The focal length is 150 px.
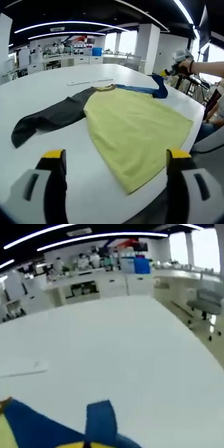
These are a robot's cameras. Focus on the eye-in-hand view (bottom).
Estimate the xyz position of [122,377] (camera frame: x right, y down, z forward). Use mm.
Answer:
(24, 88, 321)

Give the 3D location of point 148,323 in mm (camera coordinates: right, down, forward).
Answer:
(130, -46, 542)

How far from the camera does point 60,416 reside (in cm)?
24.0

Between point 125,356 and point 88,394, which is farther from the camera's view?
point 125,356

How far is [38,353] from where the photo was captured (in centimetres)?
44.2

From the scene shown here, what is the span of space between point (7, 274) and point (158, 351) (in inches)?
95.87

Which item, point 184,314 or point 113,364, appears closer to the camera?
point 113,364

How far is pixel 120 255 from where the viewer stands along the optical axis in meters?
4.920

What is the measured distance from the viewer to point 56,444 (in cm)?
18.6

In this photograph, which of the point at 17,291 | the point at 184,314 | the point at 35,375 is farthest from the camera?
the point at 184,314

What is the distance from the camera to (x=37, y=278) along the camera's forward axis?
6.627 feet

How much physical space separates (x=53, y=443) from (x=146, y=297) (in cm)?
81.9

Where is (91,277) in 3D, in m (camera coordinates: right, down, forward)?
(-0.281, -0.906, 2.240)

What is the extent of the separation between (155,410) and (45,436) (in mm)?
198

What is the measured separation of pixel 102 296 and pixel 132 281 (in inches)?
19.35

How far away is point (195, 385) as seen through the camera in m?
0.282

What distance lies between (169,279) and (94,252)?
2.925 meters

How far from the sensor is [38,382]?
1.071 feet

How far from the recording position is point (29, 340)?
539mm

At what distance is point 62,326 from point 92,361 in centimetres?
28.6

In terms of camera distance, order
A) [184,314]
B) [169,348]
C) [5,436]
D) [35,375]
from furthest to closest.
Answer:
[184,314]
[169,348]
[35,375]
[5,436]

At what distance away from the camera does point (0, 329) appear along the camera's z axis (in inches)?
30.26

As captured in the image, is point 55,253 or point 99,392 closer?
point 99,392
